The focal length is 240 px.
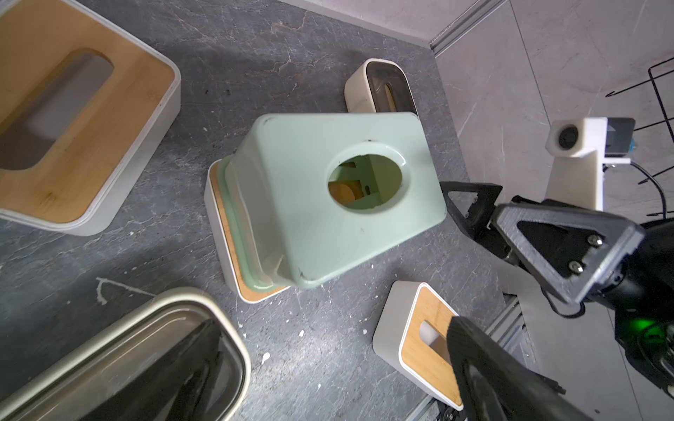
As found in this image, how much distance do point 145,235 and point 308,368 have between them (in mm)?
254

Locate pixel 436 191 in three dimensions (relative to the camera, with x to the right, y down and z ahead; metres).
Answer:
(0.100, -0.010, 0.233)

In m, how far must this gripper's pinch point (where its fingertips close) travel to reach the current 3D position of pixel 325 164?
0.10

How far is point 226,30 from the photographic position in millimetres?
351

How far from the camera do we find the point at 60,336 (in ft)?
0.69

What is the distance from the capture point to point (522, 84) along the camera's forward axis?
58.8 centimetres

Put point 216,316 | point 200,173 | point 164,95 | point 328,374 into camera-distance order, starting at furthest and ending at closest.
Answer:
point 328,374, point 200,173, point 164,95, point 216,316

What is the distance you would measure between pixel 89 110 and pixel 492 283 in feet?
2.63

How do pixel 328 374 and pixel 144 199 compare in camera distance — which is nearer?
pixel 144 199

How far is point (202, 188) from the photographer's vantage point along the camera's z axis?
11.56 inches

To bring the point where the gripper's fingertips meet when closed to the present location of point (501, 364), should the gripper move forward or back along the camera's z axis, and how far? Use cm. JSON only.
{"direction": "back", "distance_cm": 2.9}

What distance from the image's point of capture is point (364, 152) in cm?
19.3

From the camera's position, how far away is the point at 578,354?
585 millimetres

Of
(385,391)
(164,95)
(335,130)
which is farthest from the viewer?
(385,391)

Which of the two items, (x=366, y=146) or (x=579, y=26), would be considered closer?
(x=366, y=146)

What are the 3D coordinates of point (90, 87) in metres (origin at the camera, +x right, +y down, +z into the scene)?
(-0.223, -0.097, 0.214)

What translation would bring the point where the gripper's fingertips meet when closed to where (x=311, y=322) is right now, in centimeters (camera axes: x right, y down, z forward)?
(-3.5, 11.1, 24.0)

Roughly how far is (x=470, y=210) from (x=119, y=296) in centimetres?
38.7

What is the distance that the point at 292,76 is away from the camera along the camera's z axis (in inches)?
15.73

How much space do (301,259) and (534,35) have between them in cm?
75.4

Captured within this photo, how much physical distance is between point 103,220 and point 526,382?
31.1 cm

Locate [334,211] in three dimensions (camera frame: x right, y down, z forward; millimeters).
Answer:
(-1, 6, 162)

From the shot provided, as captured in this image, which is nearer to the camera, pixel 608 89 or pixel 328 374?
pixel 328 374

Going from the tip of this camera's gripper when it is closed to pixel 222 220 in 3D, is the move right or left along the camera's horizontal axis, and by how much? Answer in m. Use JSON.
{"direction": "left", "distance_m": 0.103}

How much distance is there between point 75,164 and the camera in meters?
0.19

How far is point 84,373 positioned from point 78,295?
85 millimetres

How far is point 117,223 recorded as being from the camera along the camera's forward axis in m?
0.24
